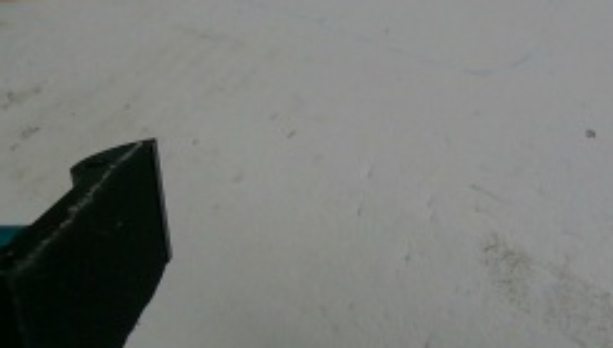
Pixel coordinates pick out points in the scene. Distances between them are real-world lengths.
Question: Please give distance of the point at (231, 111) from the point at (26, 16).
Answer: 16.5 centimetres

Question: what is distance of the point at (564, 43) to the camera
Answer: 26.7 centimetres

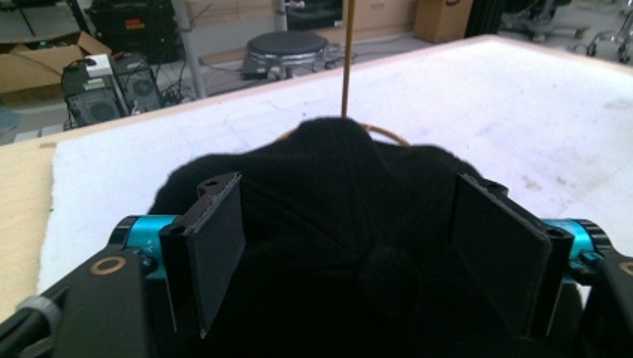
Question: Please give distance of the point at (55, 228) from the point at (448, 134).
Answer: 39.3 centimetres

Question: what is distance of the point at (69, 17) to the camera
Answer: 226.0 centimetres

